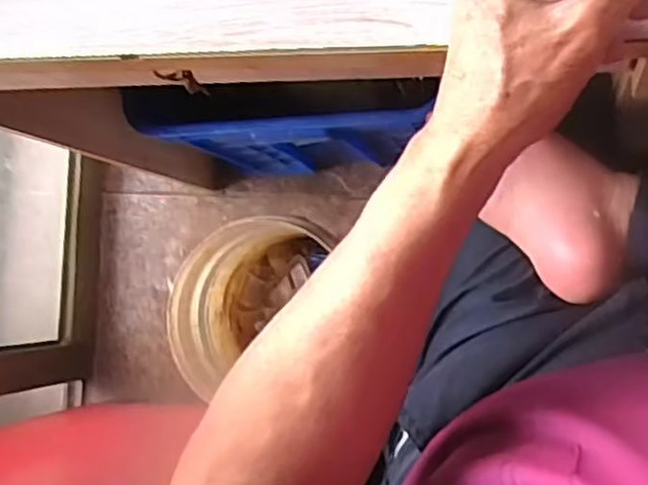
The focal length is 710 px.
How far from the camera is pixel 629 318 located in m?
0.445

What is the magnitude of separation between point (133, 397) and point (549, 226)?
97.8 cm

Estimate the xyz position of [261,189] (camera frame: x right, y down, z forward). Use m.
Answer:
(-0.091, -0.085, 1.187)

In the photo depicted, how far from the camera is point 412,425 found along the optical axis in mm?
478

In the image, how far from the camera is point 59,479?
122.1 cm

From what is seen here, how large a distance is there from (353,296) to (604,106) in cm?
38.4

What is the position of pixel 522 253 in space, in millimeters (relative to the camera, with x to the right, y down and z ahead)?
(152, 9, 520)

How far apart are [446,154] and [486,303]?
9.67 inches

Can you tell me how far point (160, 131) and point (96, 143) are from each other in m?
0.090

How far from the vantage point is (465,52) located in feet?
0.963

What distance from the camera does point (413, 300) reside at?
33.5cm

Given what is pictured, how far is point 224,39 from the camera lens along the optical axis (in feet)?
1.292

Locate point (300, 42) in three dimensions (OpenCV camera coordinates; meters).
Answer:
(-0.009, -0.106, 0.387)

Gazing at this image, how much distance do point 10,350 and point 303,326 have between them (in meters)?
0.978

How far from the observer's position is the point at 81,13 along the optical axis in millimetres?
420

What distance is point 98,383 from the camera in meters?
1.283

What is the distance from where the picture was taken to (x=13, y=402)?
1312mm
